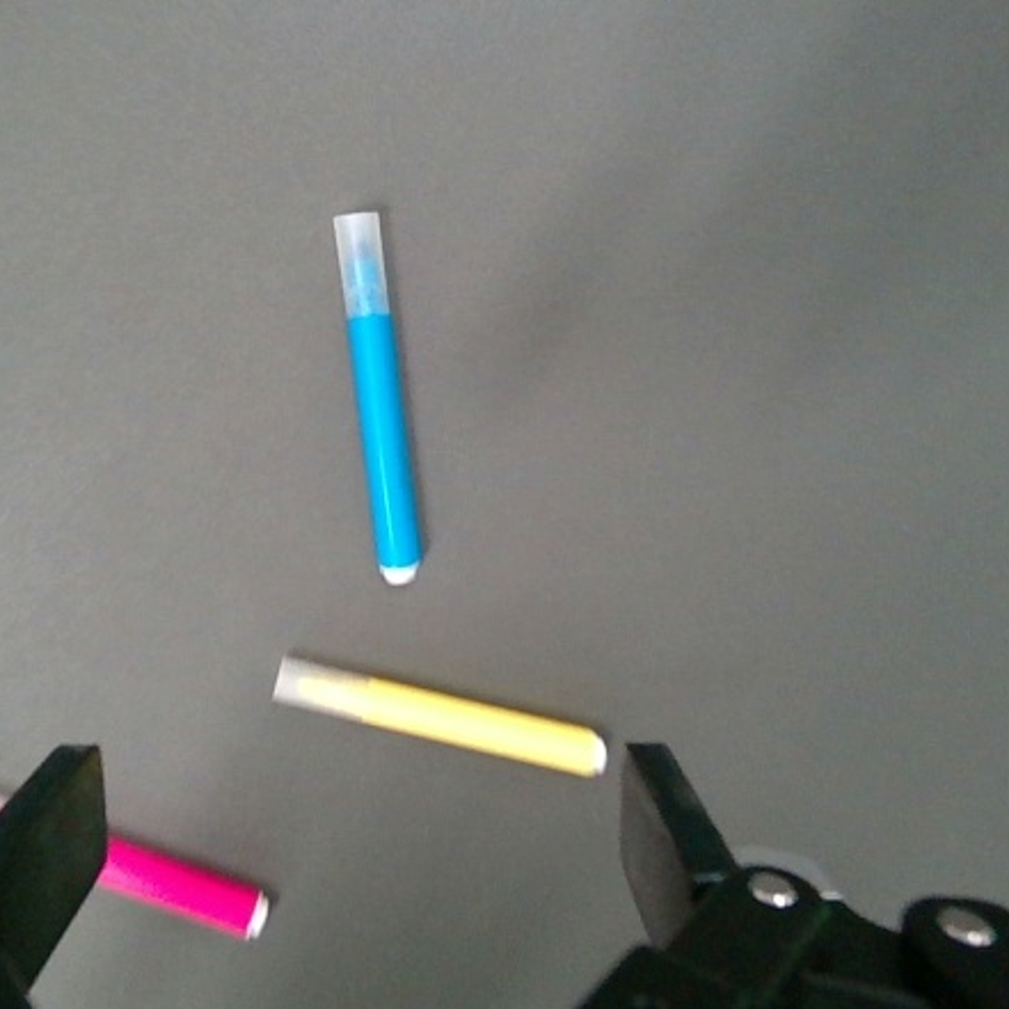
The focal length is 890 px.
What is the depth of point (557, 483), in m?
0.333
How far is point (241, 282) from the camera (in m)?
0.311
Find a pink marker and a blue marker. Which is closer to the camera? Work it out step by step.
Pink marker: at (136, 872), depth ≈ 35.3 cm
Blue marker: at (360, 241), depth ≈ 30.3 cm
Depths: 30.3 < 35.3
Answer: blue marker
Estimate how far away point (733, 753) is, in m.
0.361
